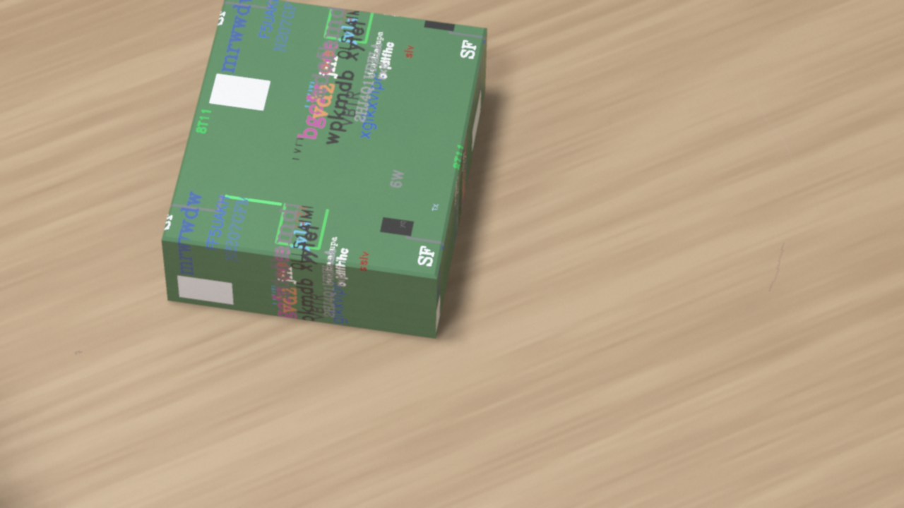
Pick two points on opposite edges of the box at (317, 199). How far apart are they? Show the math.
True size ≈ 8.7 cm
Opposite edges: (301, 318), (345, 9)
Size in the image = √((345 - 301)² + (318 - 9)²) = 312 px
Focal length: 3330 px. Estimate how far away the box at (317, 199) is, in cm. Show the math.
Distance = focal length × true size / size in the image = 3330 × 8.7 / 312 = 92.9 cm
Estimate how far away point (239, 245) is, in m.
0.850
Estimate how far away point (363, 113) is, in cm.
87.5
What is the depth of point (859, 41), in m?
0.928
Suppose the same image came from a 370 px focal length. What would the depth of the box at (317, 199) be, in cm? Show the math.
Distance = focal length × true size / size in the image = 370 × 8.7 / 312 = 10.3 cm
